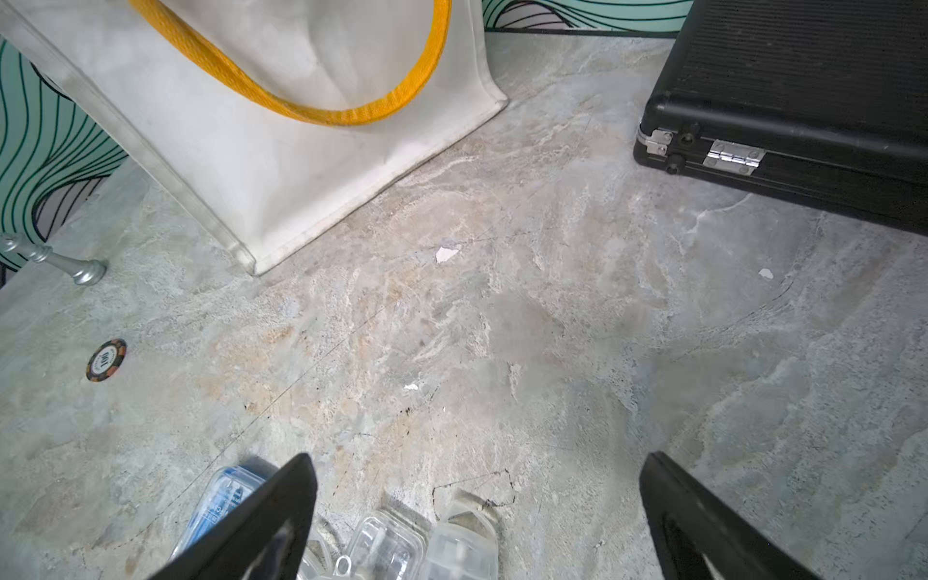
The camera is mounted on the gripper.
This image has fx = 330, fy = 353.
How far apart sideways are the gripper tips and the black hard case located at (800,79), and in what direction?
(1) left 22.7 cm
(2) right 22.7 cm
2
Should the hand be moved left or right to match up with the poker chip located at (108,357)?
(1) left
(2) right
1
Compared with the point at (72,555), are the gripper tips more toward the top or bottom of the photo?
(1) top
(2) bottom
1
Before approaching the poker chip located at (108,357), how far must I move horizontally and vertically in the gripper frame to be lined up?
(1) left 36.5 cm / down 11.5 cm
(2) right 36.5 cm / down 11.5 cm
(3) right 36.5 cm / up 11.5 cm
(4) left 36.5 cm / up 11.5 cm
1
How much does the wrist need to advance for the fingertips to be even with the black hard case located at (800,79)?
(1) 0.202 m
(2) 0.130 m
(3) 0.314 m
1
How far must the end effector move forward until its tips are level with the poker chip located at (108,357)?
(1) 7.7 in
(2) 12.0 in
1
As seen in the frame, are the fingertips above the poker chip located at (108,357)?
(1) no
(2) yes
1
